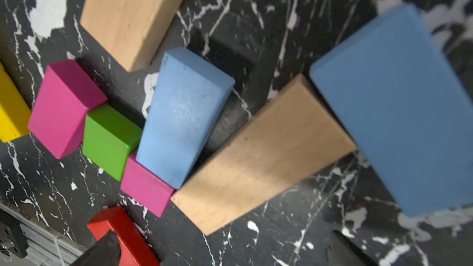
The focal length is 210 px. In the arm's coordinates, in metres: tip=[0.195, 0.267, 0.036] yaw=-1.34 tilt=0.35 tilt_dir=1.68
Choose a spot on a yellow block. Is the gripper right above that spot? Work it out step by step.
Yellow block: at (3, 114)
Going straight down, the gripper lands at: (234, 218)
Error right in the picture ≈ -0.165 m
Error up in the picture ≈ 0.031 m
Picture right, in the arm's axes = (cos(yaw), sin(yaw)) = (cos(-1.34), sin(-1.34)) = (0.229, -0.973)
Picture up, in the arm's axes = (-sin(yaw), cos(yaw)) = (0.973, 0.229)
Move = error right × picture right + error up × picture up = -0.165 × (0.229, -0.973) + 0.031 × (0.973, 0.229) = (-0.008, 0.168) m
Target = tip + move = (0.195, 0.267) + (-0.008, 0.168) = (0.187, 0.435) m
Length of the move = √((-0.008)² + 0.168²) = 0.168 m
Lined up (within 0.02 m)? 0.168 ≥ 0.02, so no
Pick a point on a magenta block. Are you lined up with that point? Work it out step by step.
Magenta block: at (70, 94)
Going straight down, the gripper lands at: (234, 218)
Error right in the picture ≈ -0.093 m
Error up in the picture ≈ 0.052 m
Picture right, in the arm's axes = (cos(yaw), sin(yaw)) = (cos(-1.34), sin(-1.34)) = (0.229, -0.973)
Picture up, in the arm's axes = (-sin(yaw), cos(yaw)) = (0.973, 0.229)
Move = error right × picture right + error up × picture up = -0.093 × (0.229, -0.973) + 0.052 × (0.973, 0.229) = (0.029, 0.102) m
Target = tip + move = (0.195, 0.267) + (0.029, 0.102) = (0.224, 0.369) m
Length of the move = √(0.029² + 0.102²) = 0.106 m
Lined up (within 0.02 m)? 0.106 ≥ 0.02, so no
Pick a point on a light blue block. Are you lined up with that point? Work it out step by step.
Light blue block: at (387, 81)
Going straight down, the gripper lands at: (234, 218)
Error right in the picture ≈ 0.045 m
Error up in the picture ≈ 0.071 m
Picture right, in the arm's axes = (cos(yaw), sin(yaw)) = (cos(-1.34), sin(-1.34)) = (0.229, -0.973)
Picture up, in the arm's axes = (-sin(yaw), cos(yaw)) = (0.973, 0.229)
Move = error right × picture right + error up × picture up = 0.045 × (0.229, -0.973) + 0.071 × (0.973, 0.229) = (0.079, -0.028) m
Target = tip + move = (0.195, 0.267) + (0.079, -0.028) = (0.274, 0.239) m
Length of the move = √(0.079² + (-0.028)²) = 0.084 m
Lined up (within 0.02 m)? 0.084 ≥ 0.02, so no
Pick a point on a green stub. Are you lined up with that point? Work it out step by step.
Green stub: at (112, 135)
Going straight down, the gripper lands at: (234, 218)
Error right in the picture ≈ -0.071 m
Error up in the picture ≈ 0.032 m
Picture right, in the arm's axes = (cos(yaw), sin(yaw)) = (cos(-1.34), sin(-1.34)) = (0.229, -0.973)
Picture up, in the arm's axes = (-sin(yaw), cos(yaw)) = (0.973, 0.229)
Move = error right × picture right + error up × picture up = -0.071 × (0.229, -0.973) + 0.032 × (0.973, 0.229) = (0.015, 0.076) m
Target = tip + move = (0.195, 0.267) + (0.015, 0.076) = (0.210, 0.343) m
Length of the move = √(0.015² + 0.076²) = 0.077 m
Lined up (within 0.02 m)? 0.077 ≥ 0.02, so no
